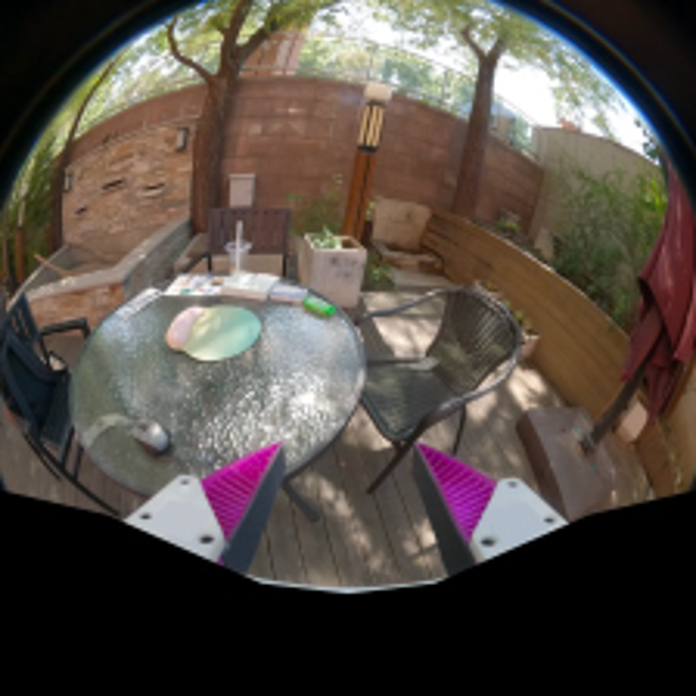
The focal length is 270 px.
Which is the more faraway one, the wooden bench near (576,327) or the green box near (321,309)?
the wooden bench
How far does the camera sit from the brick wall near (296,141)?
The camera is 264.4 cm from the brick wall near (296,141).
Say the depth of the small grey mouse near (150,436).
Estimated at 33.2 cm.
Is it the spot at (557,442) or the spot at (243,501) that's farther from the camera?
My answer is the spot at (557,442).
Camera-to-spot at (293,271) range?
241.7 cm.
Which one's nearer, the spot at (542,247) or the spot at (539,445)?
The spot at (539,445) is nearer.
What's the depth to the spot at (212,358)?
Approximately 53.9 cm.
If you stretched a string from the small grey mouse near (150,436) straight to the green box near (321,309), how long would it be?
Around 54.7 cm.
